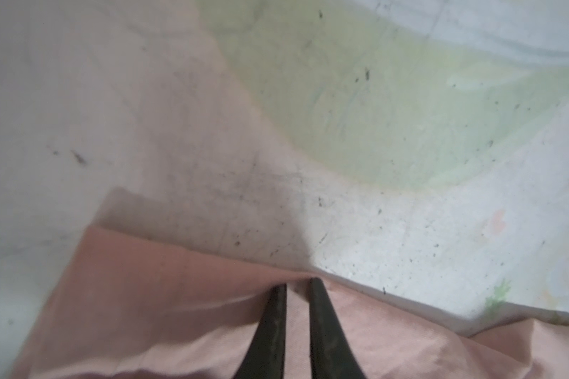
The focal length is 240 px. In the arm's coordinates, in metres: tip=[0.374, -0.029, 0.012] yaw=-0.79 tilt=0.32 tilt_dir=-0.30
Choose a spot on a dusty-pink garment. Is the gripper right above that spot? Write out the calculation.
Dusty-pink garment: at (178, 325)
Spot straight below the gripper: (295, 290)
Error right in the image ≈ -0.042 m
Error up in the image ≈ 0.005 m (measured parallel to the ground, though from here the point appears below the landing spot)
Image right, in the arm's axes = (cos(yaw), sin(yaw)) = (cos(-0.79), sin(-0.79)) = (0.704, -0.710)
Image up, in the arm's axes = (-sin(yaw), cos(yaw)) = (0.710, 0.704)
Move = error right * image right + error up * image up = -0.042 * (0.704, -0.710) + 0.005 * (0.710, 0.704) = (-0.026, 0.033) m
Target = tip + move = (0.374, -0.029) + (-0.026, 0.033) = (0.348, 0.004) m
Distance to move = sqrt((-0.026)^2 + 0.033^2) = 0.042 m
Lined up (within 0.02 m)? 0.042 >= 0.02, so no
